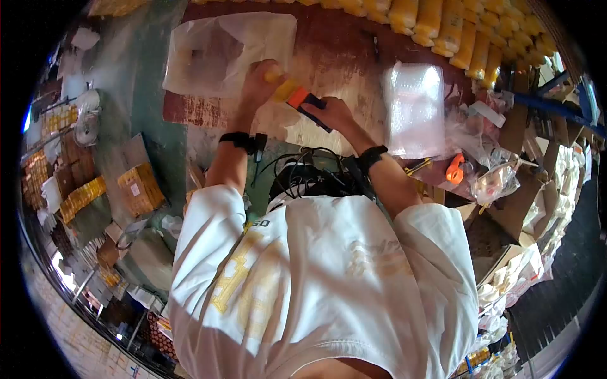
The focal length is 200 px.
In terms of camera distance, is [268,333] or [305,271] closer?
[268,333]

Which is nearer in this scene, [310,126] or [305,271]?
[305,271]

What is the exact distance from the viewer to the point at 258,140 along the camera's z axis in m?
0.428

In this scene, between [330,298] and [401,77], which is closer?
[330,298]

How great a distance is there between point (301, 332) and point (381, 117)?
706 mm

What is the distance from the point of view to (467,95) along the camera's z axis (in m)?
0.566

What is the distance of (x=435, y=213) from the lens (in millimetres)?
333

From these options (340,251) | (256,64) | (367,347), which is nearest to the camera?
(367,347)

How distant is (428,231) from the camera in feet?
1.023

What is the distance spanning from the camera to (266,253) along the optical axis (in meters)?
0.272

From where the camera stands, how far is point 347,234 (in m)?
0.295

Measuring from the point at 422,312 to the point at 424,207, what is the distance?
0.745 feet

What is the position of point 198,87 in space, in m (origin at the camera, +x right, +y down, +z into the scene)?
(-0.430, -0.390, 0.528)

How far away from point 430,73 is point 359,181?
0.482 metres

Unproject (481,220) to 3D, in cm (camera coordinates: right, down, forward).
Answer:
(144.0, 22.2, 124.6)

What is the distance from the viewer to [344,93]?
24.76 inches

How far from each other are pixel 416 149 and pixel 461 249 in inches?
17.83

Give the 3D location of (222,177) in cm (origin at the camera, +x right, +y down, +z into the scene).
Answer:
(-18.5, -3.5, 34.9)

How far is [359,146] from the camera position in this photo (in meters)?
0.455

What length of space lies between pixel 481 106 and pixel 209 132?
1763 millimetres

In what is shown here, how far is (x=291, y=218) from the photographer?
1.288 ft

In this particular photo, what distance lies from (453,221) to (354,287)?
10.08 inches

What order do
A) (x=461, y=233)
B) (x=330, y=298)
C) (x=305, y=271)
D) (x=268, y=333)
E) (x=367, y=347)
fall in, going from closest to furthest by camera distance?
(x=367, y=347)
(x=268, y=333)
(x=330, y=298)
(x=305, y=271)
(x=461, y=233)
